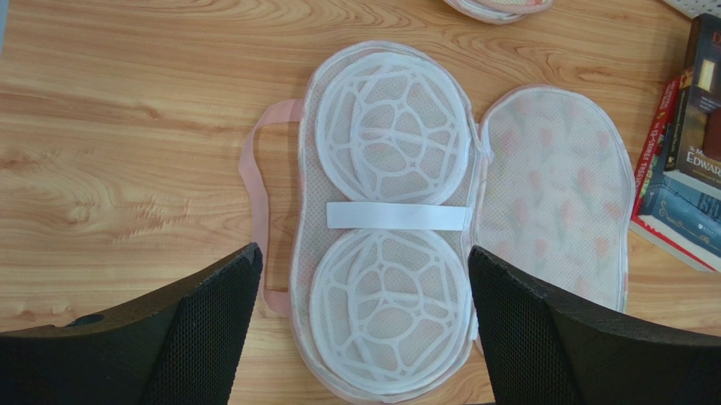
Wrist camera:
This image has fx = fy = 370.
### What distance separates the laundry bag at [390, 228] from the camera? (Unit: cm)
Approximately 32.4 cm

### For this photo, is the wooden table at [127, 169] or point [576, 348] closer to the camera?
Point [576, 348]

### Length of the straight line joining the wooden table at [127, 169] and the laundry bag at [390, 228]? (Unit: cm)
Approximately 22.9 cm

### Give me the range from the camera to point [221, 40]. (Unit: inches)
Approximately 13.0 in

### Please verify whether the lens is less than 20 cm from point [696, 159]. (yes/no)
No

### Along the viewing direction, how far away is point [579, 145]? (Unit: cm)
Approximately 40.7 cm

